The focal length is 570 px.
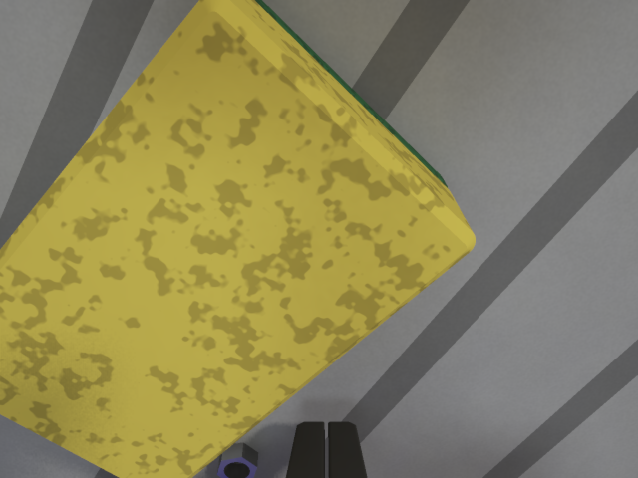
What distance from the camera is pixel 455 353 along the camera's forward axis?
0.141 m

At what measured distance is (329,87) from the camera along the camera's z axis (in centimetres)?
8.9

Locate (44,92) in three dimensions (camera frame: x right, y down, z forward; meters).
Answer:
(-0.051, -0.027, 0.107)

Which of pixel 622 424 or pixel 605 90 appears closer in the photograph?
pixel 605 90

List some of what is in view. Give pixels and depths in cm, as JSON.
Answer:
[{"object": "nut", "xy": [238, 455], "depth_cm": 14.9}, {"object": "sponge", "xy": [213, 249], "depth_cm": 9.3}]

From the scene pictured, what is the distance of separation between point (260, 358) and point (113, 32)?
0.064 m

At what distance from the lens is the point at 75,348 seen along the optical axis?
102 mm

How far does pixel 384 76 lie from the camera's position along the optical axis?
0.353 ft

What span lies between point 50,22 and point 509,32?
82mm

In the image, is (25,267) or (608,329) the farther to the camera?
(608,329)

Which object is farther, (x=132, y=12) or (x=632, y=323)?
(x=632, y=323)

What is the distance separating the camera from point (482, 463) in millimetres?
160

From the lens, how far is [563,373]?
145 mm

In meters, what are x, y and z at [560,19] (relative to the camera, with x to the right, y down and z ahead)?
(0.044, -0.040, 0.104)

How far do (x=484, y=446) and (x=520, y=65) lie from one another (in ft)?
0.337

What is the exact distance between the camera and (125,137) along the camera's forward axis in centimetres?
8.4

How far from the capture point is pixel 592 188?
0.394 feet

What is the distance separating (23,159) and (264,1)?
57 millimetres
